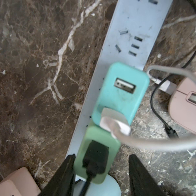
- Compared with the jaws, is the teal charger at (121, 95) on the left or the right?
- The teal charger at (121, 95) lies to the gripper's right.
- How far is the teal charger at (121, 95) from me, looking through this camera? A rough figure will do.
- The teal charger at (121, 95) lies at roughly 65mm from the camera.
- How far away from the viewer does the green charger at (113, 150) sit? A rough figure will do.
- In camera coordinates, the green charger at (113, 150) has a depth of 72mm.
- What would it take, sideways and vertically, for the arm to point at the green charger at (113, 150)? A rough figure will do.
- To point right at the green charger at (113, 150), I need to shift 7mm to the right and 27mm up.
